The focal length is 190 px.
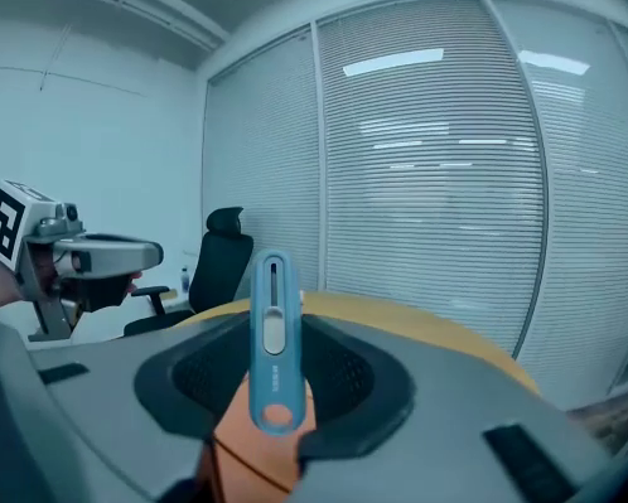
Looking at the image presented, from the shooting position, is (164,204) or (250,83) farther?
(164,204)

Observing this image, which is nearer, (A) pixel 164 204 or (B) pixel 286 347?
(B) pixel 286 347

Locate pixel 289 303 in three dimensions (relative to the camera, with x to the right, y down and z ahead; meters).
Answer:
(-0.013, 0.029, 0.104)

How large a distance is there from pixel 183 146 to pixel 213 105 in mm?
495

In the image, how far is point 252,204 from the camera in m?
1.223

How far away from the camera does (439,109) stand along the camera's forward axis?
0.679 metres

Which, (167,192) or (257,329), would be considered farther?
(167,192)

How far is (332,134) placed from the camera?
2.981 ft

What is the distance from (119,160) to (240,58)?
1.303 meters

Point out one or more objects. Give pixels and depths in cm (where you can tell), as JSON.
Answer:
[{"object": "knife", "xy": [273, 339], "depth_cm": 9.7}, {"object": "box", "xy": [254, 460]}]

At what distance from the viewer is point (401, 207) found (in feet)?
2.825

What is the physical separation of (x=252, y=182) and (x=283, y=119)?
0.466 m

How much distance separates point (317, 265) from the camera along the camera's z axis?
1.099 m

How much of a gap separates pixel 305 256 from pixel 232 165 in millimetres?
876

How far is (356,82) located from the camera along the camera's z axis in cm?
78.6

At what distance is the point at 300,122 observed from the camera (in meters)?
0.968

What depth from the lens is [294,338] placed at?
10.0 centimetres

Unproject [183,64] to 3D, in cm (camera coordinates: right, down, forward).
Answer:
(-126.7, -188.2, 108.3)
